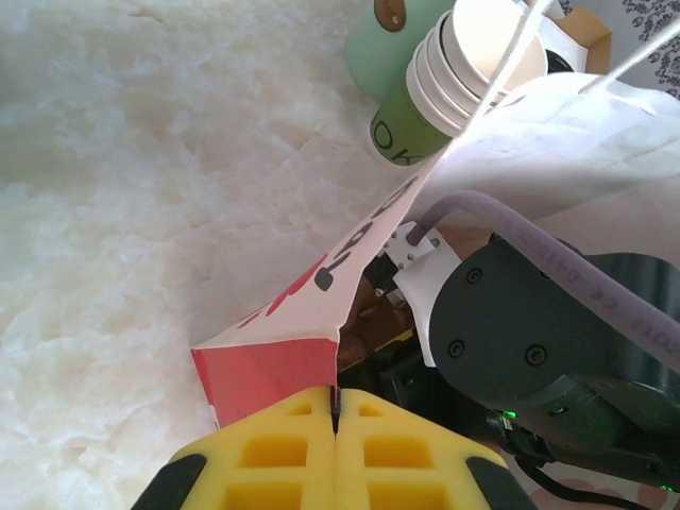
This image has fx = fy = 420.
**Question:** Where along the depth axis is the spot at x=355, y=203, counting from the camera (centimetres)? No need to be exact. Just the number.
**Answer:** 41

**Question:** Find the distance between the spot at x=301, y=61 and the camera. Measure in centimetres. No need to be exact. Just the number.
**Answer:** 42

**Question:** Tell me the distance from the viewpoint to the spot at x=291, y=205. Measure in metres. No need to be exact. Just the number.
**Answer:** 0.38

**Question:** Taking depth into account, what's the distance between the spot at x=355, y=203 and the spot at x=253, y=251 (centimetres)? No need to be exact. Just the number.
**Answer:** 11

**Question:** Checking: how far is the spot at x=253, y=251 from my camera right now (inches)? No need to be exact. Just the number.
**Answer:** 14

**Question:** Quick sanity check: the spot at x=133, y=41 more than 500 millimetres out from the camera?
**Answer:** No.

